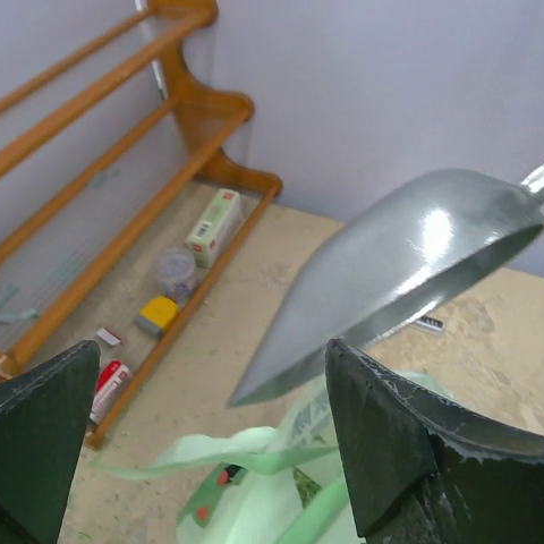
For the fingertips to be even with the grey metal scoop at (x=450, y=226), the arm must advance 1.0 inches.
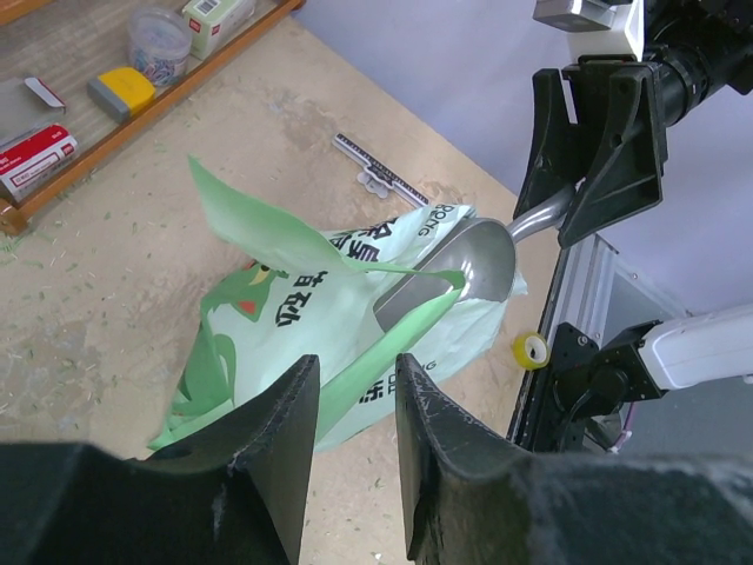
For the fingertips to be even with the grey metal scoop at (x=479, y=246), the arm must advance 5.4 inches.
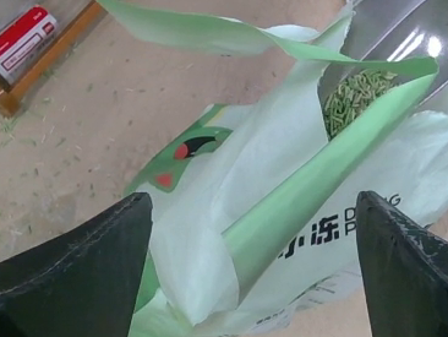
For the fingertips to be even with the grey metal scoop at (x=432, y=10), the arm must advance 4.8 inches.
